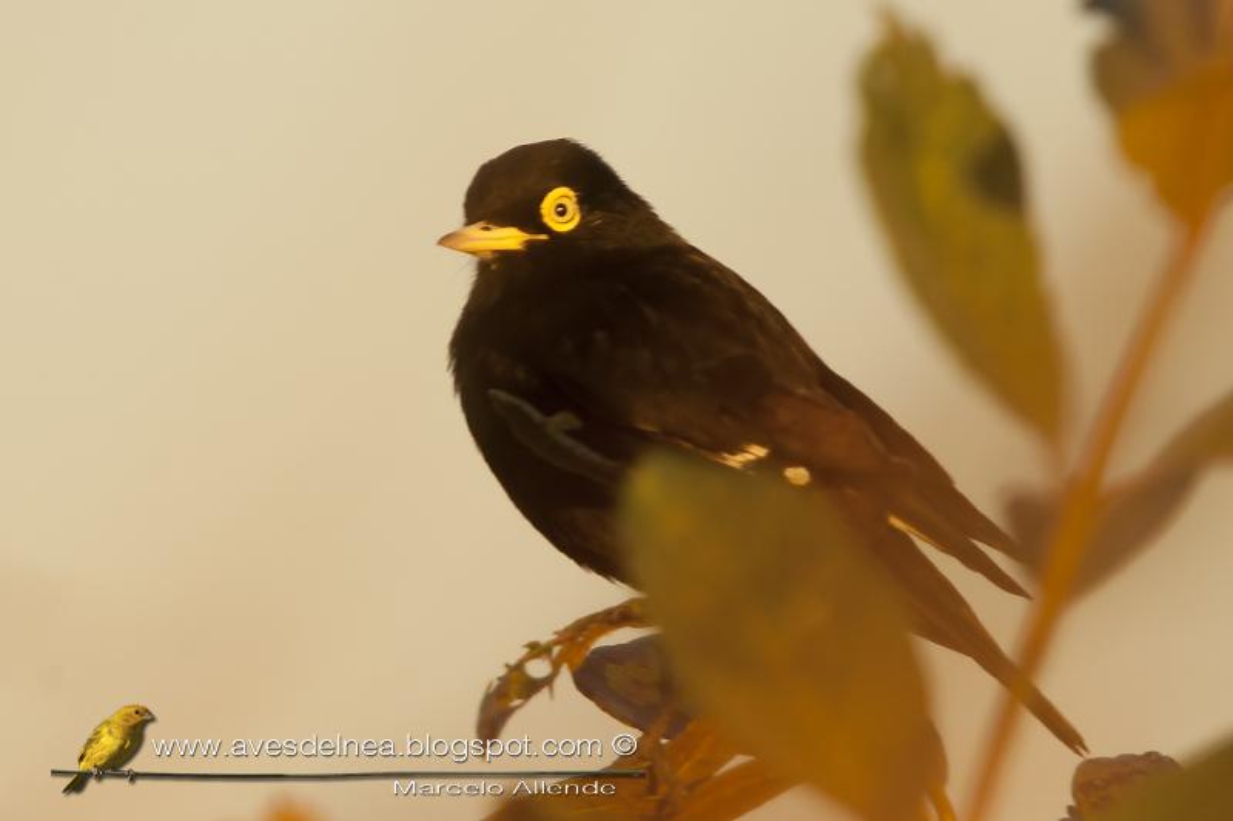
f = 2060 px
Question: I'd like to know how much farther the surface at (396, 173) is than the dark bird located at (680, 381) from where the camera is.
1) 8 inches
2) 4 inches
Answer: 2

Question: Could you estimate how far the surface at (803, 618) is from the camera?
1) 5 inches
2) 2 inches
3) 10 inches
4) 1 inch
Answer: 3

Question: What's the z-distance of the surface at (39, 339) from the camera?
1) 46 inches
2) 20 inches
3) 71 inches
4) 30 inches
Answer: 2

Question: how far is the surface at (911, 370) from the surface at (396, 173) in real life
1) 22 inches
2) 11 inches
3) 6 inches
4) 43 inches
Answer: 3

Question: is the surface at (911, 370) closer than 11 inches to the camera
1) No
2) Yes
Answer: 1

Question: Please compute the straight-line distance between the surface at (39, 339) and the surface at (803, 618).
1) 8 inches
2) 5 inches
3) 12 inches
4) 17 inches
Answer: 3

